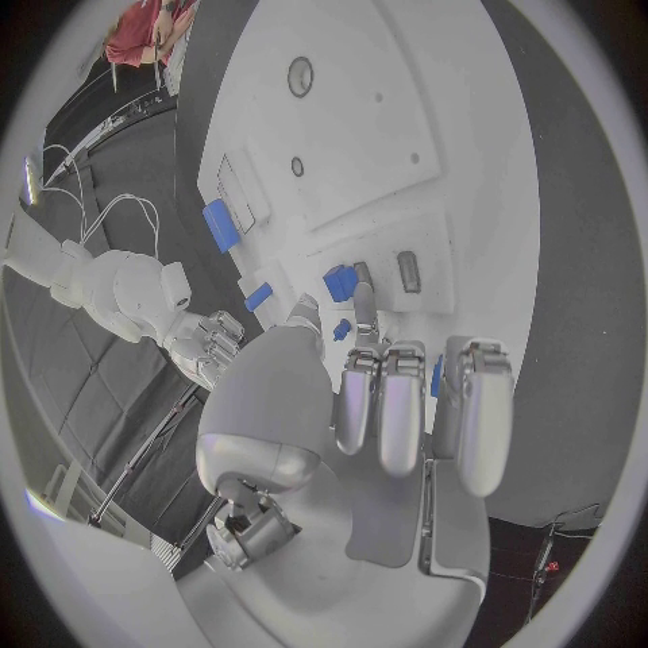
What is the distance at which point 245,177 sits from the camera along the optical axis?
0.157 metres

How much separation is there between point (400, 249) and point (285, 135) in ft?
0.361

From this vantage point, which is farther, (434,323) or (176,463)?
(176,463)

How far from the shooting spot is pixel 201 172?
0.753 ft

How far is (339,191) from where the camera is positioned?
112 mm

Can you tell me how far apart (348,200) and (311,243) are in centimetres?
6.1

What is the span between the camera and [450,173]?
72 millimetres

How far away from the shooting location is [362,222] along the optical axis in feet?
0.401

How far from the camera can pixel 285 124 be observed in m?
0.106

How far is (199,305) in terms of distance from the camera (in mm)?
765

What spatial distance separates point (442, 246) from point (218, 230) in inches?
10.67

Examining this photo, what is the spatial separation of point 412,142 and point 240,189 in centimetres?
16.6

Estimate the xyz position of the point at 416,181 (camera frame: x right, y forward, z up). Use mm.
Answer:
(49, 81, 62)

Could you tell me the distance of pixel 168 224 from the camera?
567 mm

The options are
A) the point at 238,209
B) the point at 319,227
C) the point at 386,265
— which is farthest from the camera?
the point at 238,209

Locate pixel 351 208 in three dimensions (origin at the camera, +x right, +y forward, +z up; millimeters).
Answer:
(17, 114, 63)

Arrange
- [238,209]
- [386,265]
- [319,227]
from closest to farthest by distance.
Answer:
1. [386,265]
2. [319,227]
3. [238,209]

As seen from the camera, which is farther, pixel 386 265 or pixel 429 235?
pixel 386 265

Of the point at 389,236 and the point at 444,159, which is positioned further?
the point at 389,236

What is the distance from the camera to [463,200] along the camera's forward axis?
74 millimetres

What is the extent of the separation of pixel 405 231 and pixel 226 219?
0.243 m

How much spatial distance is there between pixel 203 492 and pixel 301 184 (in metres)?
1.327

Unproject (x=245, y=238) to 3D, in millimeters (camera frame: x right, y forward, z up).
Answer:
(-120, 247, 104)
